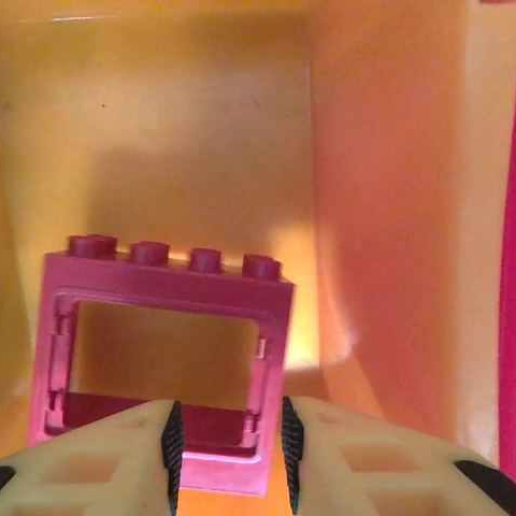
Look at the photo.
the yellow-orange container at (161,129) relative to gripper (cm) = left: 2.1, up: 5.3 and forward: 6.6
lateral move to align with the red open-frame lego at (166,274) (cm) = left: 1.7
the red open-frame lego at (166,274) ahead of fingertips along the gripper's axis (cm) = 2.5
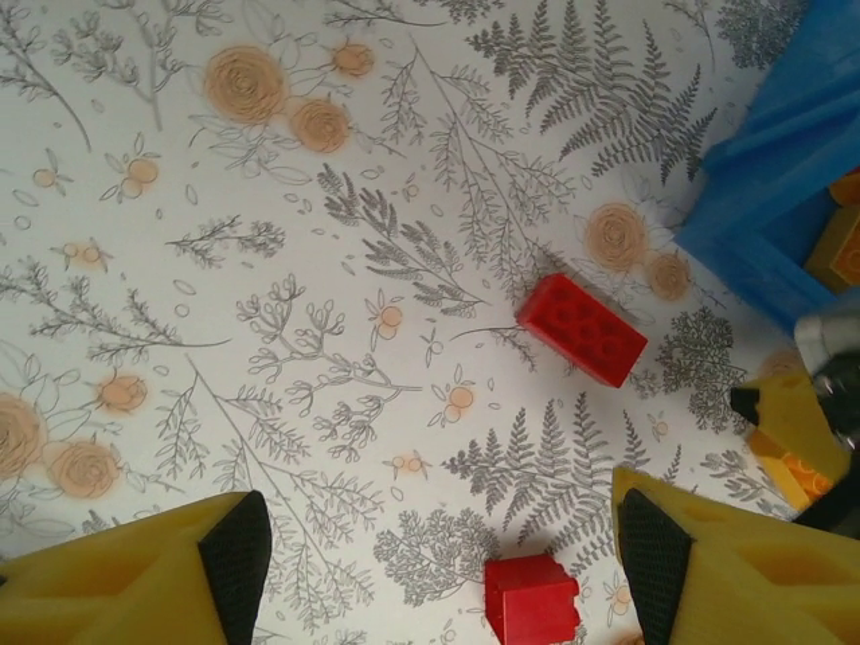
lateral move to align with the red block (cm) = right: 7.5
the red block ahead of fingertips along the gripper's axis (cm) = 18.0
